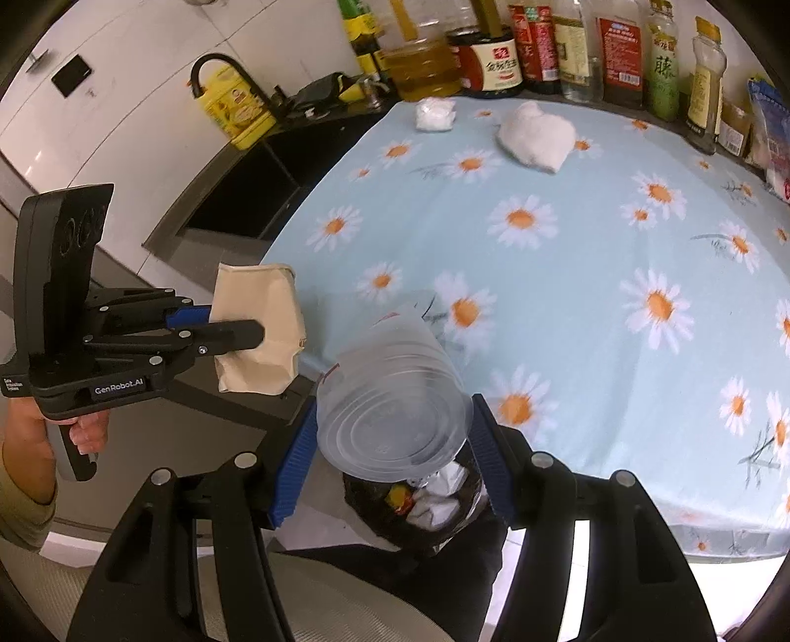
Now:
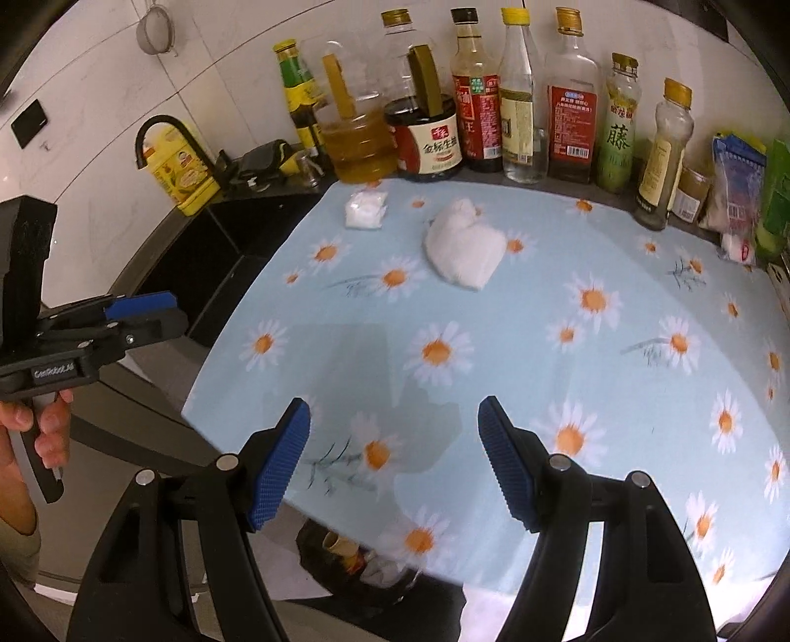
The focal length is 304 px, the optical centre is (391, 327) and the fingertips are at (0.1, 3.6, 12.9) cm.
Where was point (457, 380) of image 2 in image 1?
[544, 243]
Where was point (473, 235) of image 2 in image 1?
[546, 123]
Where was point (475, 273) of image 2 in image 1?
[551, 155]
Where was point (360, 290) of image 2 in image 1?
[436, 175]
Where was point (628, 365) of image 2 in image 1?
[699, 250]
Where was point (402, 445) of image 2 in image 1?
[493, 301]
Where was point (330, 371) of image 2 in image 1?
[409, 239]
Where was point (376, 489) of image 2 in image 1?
[466, 349]
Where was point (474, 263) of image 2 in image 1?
[548, 146]
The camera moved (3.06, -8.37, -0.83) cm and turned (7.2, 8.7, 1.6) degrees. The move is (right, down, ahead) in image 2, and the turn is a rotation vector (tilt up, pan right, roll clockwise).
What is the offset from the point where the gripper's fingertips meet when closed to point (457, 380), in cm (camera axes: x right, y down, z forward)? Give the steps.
Same point in image 1: (544, 243)
Lens distortion: too large to triangulate
Depth by eye ~ 24.0 cm
Right of the camera ~ 5.4 cm
Down from the camera ~ 4.2 cm
Offset = (right, down, depth) - fingertips = (5.4, 4.2, 24.0) - (0.1, 3.6, 12.9) = (5.3, 0.6, 11.1) cm
Between the fingers? no
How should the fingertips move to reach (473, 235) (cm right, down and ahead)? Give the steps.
Same point in image 1: (546, 123)
Lens distortion: too large to triangulate
Depth by eye ~ 25.7 cm
Right of the camera ~ 7.4 cm
Down from the camera ~ -8.2 cm
Offset = (right, down, depth) - fingertips = (7.4, -8.2, 25.7) - (0.1, 3.6, 12.9) = (7.3, -11.8, 12.8) cm
Between the fingers? no
